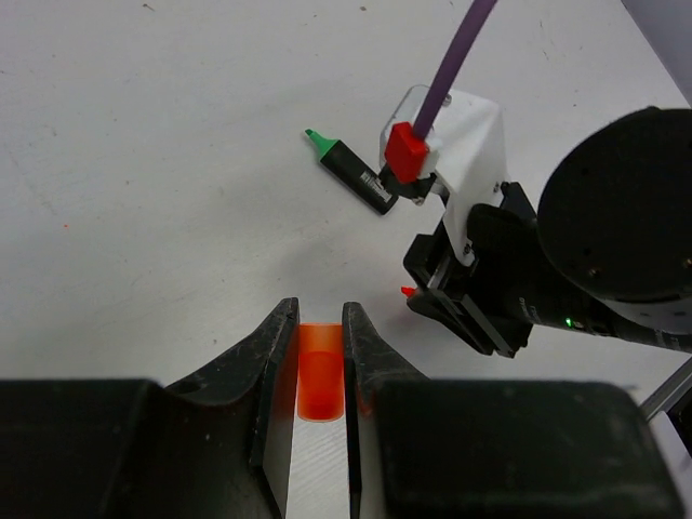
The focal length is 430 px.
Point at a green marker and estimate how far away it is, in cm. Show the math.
Position in the image: (342, 162)
Endpoints: (306, 130), (391, 205)
Size in pixels = sqrt((391 - 306)**2 + (205 - 130)**2) = 113 px
Real size ~ 9.8 cm
Depth = focal length * real size / size in pixels = 430 * 9.8 / 113 = 37.3 cm
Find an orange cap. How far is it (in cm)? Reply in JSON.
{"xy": [320, 343], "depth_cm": 12.2}
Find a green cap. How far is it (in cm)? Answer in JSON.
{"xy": [322, 143], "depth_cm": 36.7}
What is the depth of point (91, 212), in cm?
31.0
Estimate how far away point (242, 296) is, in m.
0.33
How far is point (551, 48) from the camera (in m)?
0.50
